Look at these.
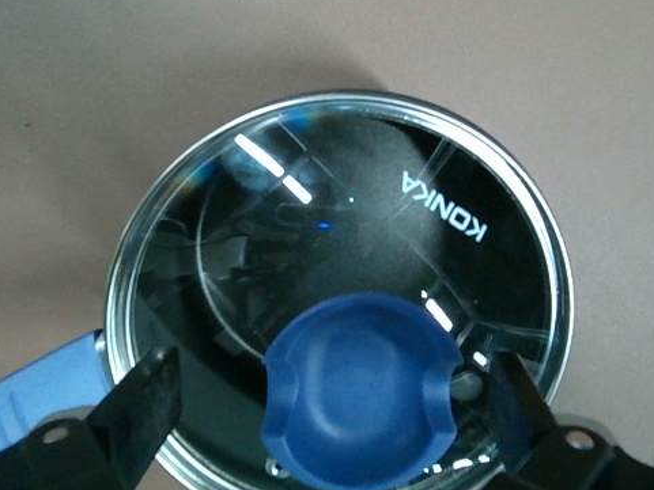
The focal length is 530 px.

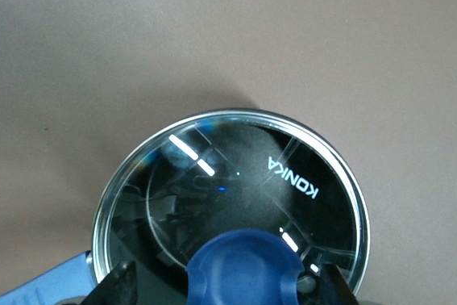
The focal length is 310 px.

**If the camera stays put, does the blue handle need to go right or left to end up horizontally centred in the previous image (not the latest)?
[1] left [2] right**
[2]

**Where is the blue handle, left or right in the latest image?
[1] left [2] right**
[1]

